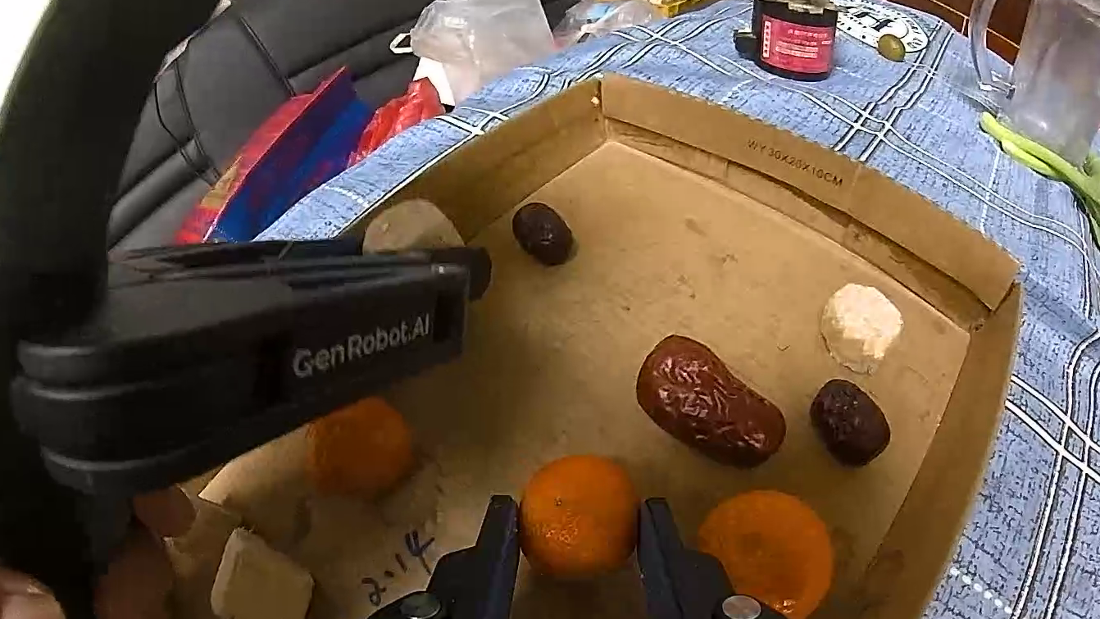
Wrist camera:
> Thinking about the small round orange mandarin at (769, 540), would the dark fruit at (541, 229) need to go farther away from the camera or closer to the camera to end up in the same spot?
closer
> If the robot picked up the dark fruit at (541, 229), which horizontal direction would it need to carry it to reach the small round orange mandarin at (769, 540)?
right
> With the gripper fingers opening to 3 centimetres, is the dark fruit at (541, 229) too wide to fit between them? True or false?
false
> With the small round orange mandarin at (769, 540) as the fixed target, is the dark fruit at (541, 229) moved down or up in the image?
down
